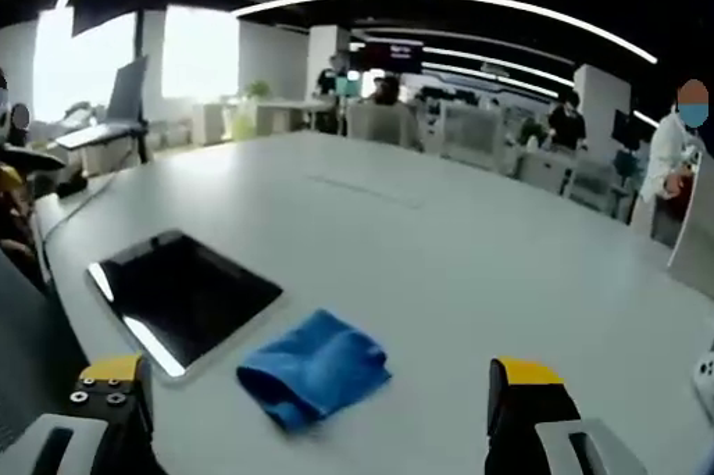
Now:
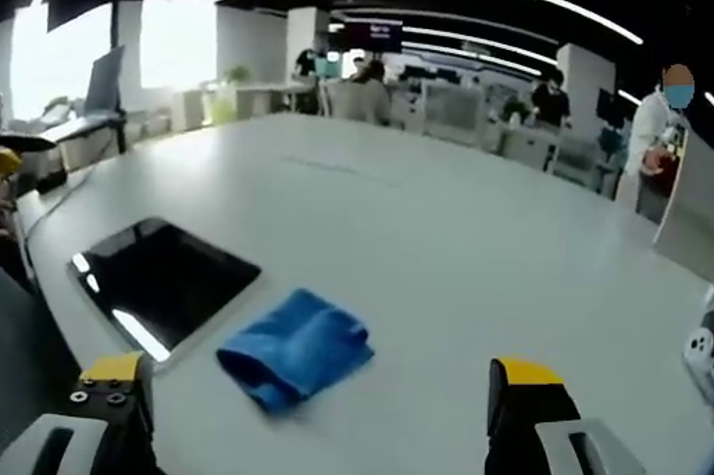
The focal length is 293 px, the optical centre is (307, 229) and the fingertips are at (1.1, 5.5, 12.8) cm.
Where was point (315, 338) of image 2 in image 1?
[335, 359]
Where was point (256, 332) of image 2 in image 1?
[276, 351]
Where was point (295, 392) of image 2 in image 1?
[313, 411]
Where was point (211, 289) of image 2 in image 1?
[224, 302]
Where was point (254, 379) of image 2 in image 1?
[273, 397]
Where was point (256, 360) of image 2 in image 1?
[276, 378]
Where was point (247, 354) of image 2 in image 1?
[268, 372]
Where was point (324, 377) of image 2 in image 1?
[344, 397]
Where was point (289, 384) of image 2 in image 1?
[308, 403]
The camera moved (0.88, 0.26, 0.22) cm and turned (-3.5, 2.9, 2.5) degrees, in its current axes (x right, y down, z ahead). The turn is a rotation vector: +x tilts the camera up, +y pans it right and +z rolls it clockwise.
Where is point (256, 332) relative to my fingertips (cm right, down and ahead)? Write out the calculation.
In image 1: (276, 351)
Lens distortion: too large to triangulate
Depth: about 21.9 cm
Right of the camera: about -4.1 cm
Down from the camera: about 8.2 cm
From the fingertips = (right, down, depth) - fingertips = (-4.1, 8.2, 21.9) - (1.1, 5.5, 12.8) = (-5.2, 2.7, 9.1) cm
Between the fingers? no
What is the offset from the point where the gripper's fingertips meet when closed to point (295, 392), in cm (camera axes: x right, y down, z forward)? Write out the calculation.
In image 1: (313, 411)
Lens distortion: too large to triangulate
Depth: about 16.7 cm
Right of the camera: about -0.8 cm
Down from the camera: about 10.5 cm
From the fingertips = (right, down, depth) - fingertips = (-0.8, 10.5, 16.7) - (1.1, 5.5, 12.8) = (-1.9, 5.0, 3.9) cm
Between the fingers? no
